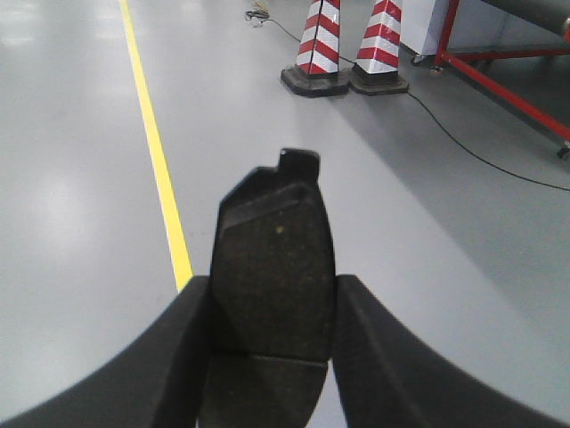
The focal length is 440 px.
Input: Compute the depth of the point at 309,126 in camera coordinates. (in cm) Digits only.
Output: 232
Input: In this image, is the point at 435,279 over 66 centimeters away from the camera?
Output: yep
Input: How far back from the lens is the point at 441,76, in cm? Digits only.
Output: 299
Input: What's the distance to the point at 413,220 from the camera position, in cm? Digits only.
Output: 176
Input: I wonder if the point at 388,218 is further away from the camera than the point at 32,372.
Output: yep
